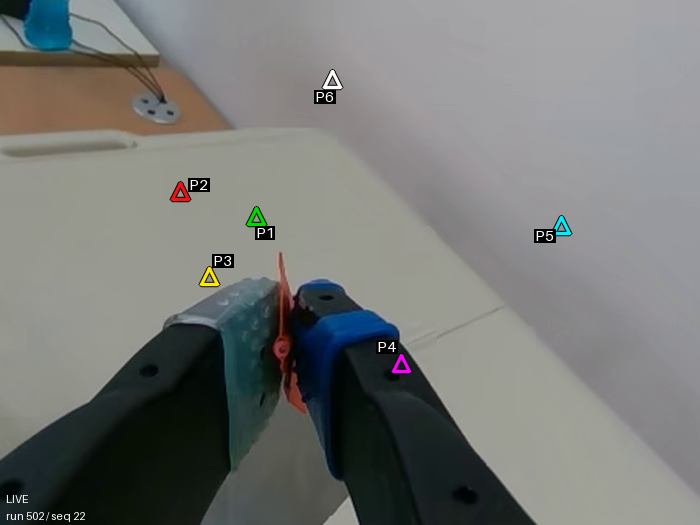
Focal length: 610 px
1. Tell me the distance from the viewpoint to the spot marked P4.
9.5 centimetres
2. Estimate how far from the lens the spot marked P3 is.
41.8 centimetres
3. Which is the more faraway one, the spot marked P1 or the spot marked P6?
the spot marked P6
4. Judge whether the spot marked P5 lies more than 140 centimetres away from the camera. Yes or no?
no
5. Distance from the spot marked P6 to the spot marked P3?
46.6 centimetres
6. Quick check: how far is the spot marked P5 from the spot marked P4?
57.2 centimetres
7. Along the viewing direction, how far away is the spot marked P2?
47.0 centimetres
